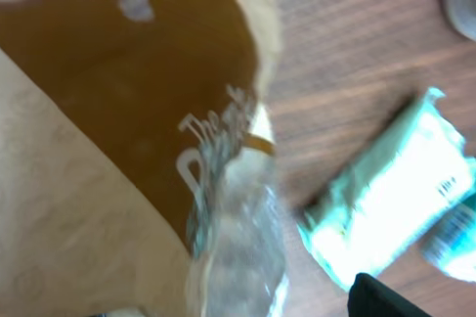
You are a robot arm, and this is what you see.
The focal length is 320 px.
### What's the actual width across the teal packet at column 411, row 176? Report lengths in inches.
Roughly 2.5 inches.

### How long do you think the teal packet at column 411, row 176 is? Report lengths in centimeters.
Roughly 11.4 centimeters.

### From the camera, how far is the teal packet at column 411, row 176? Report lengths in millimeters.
Roughly 184 millimeters.

